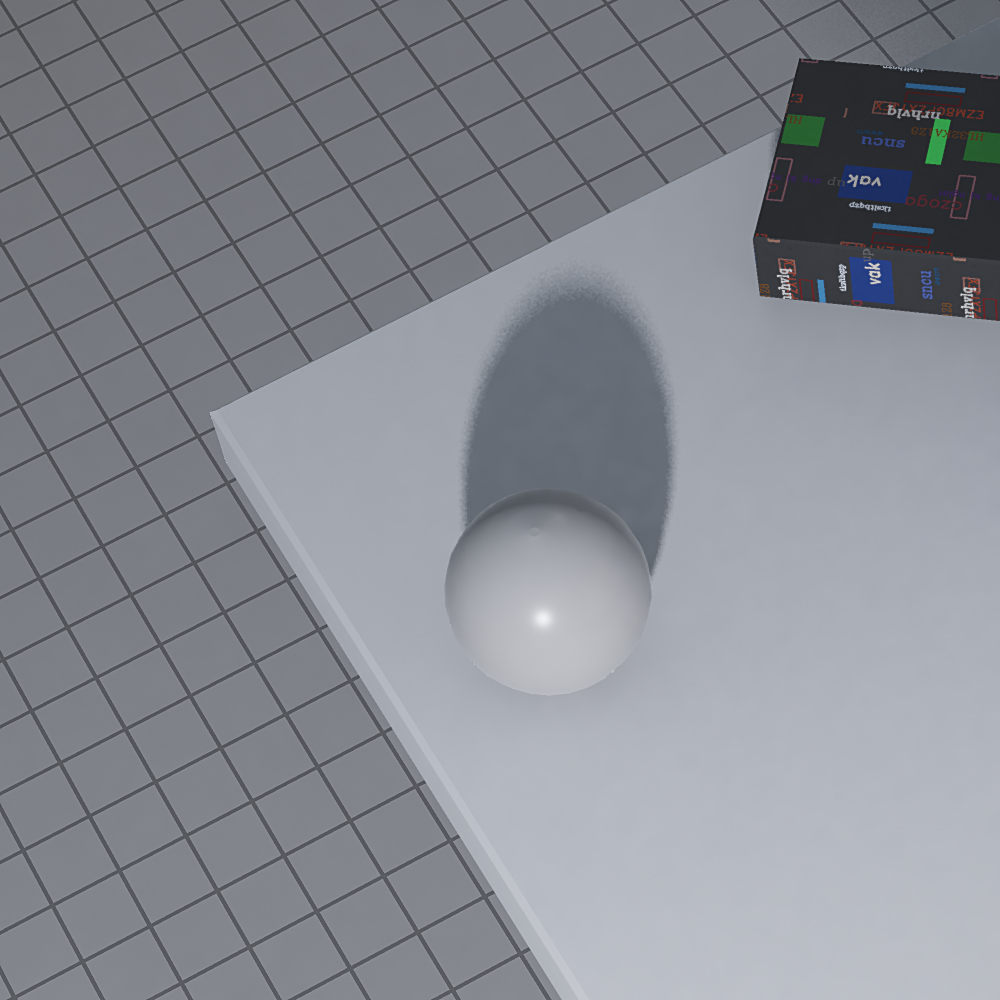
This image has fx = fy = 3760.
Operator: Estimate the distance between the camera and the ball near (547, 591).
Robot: 3.3 feet
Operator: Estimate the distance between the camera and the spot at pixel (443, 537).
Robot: 3.6 feet
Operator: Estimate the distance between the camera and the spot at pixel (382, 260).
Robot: 7.0 feet
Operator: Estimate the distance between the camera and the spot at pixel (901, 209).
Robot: 3.6 feet
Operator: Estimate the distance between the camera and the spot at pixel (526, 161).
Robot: 7.1 feet
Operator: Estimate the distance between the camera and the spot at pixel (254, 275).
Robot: 7.1 feet
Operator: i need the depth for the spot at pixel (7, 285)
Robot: 7.1 feet
